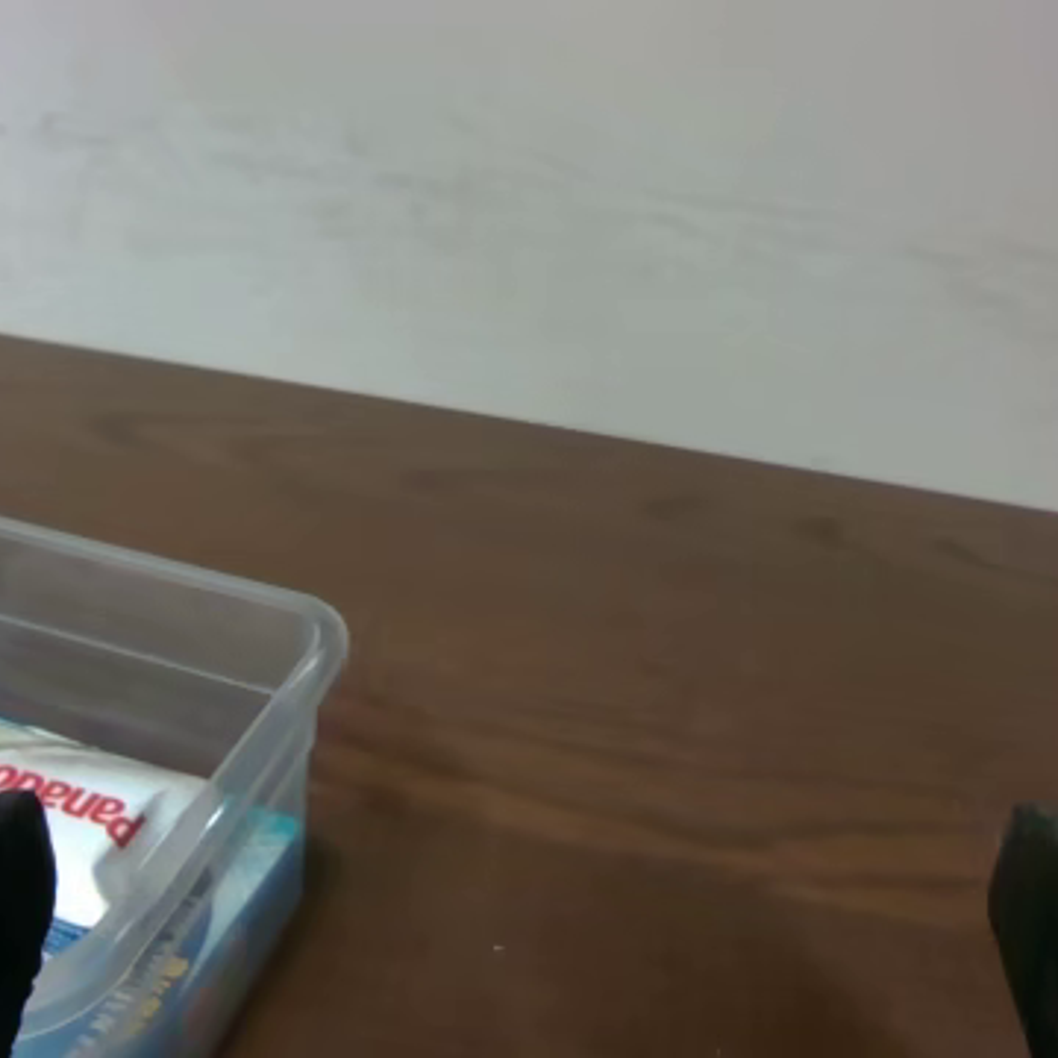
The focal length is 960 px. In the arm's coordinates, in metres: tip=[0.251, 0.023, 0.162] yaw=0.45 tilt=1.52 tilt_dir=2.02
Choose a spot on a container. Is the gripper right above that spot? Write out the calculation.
Container: at (166, 659)
Spot straight below the gripper: below the image
Gap right in the image ~ -0.102 m
Gap up in the image ~ 0.165 m
Image right, in the arm's axes = (cos(yaw), sin(yaw)) = (cos(0.45), sin(0.45)) = (0.900, 0.435)
Image up, in the arm's axes = (-sin(yaw), cos(yaw)) = (-0.435, 0.900)
Move = gap right * image right + gap up * image up = -0.102 * (0.900, 0.435) + 0.165 * (-0.435, 0.900) = (-0.164, 0.104) m
Goal = tip + move = (0.251, 0.023) + (-0.164, 0.104) = (0.087, 0.127) m
Length of the move = sqrt((-0.164)**2 + 0.104**2) = 0.194 m
Lined up (within 0.02 m)? 0.194 >= 0.02, so no
